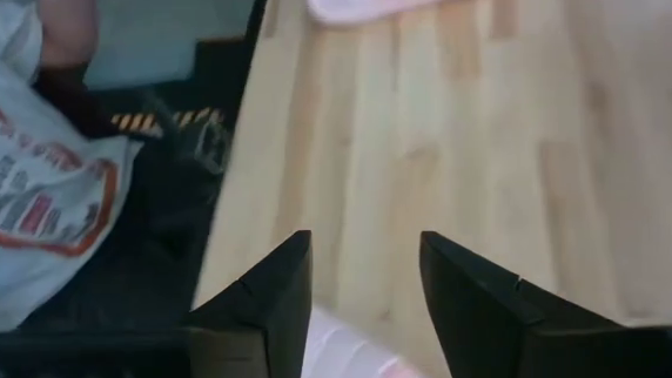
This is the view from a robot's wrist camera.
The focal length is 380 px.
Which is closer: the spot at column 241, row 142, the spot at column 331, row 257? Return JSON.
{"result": "spot at column 331, row 257"}
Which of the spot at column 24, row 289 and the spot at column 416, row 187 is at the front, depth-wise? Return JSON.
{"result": "spot at column 416, row 187"}
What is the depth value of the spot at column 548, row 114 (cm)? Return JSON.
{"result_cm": 36.3}
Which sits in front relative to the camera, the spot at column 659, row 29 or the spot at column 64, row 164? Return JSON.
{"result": "spot at column 659, row 29"}
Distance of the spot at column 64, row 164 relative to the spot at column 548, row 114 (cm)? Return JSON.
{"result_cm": 70.1}
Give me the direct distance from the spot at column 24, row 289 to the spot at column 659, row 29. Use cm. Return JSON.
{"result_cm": 87.0}
